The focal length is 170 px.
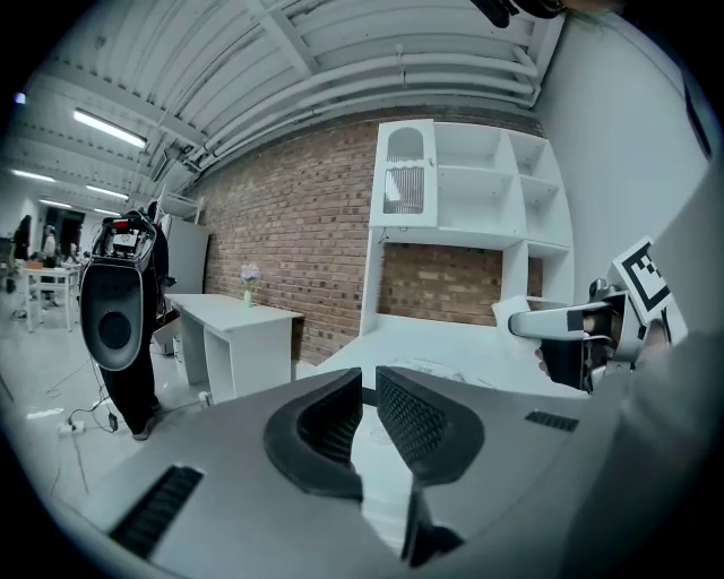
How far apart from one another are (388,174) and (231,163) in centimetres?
242.5

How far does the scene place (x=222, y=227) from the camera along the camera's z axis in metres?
1.58

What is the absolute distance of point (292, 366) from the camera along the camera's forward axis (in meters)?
1.22

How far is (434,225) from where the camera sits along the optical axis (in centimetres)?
65.9

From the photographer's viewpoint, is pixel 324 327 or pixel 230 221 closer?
pixel 324 327

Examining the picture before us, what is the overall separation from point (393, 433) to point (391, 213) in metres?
0.77

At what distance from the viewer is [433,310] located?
3.140 ft

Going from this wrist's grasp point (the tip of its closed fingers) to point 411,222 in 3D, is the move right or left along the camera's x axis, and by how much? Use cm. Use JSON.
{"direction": "right", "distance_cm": 19.0}

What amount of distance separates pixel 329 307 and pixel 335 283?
16.8 centimetres

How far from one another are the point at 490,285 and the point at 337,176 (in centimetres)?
128.9

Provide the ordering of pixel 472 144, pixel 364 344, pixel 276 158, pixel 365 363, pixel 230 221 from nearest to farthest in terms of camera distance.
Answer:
pixel 365 363, pixel 364 344, pixel 472 144, pixel 276 158, pixel 230 221

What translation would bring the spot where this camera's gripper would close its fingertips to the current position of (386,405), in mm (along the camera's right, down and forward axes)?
(6, 22, -13)

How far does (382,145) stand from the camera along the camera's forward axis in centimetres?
73.6

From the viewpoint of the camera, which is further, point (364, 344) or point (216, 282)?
point (216, 282)

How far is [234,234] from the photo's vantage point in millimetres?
1493

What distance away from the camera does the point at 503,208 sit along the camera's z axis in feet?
2.36

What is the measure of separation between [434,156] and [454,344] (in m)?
0.88

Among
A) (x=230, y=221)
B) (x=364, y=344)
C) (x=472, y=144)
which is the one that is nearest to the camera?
(x=364, y=344)

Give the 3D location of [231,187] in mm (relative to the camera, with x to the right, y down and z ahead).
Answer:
(-1619, -1221, 1587)

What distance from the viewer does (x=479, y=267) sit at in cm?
88.6

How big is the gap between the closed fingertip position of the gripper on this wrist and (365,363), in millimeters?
418

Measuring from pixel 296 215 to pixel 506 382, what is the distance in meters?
1.55

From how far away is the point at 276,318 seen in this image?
3.195 feet

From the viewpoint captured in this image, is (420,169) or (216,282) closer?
(420,169)

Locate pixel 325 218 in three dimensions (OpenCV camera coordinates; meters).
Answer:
(-0.288, -0.502, 1.180)

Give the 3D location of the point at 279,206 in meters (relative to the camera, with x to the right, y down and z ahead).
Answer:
(-0.736, -0.706, 1.316)

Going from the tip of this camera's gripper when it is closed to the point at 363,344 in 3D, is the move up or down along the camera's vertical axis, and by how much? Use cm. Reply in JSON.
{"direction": "down", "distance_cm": 17.4}
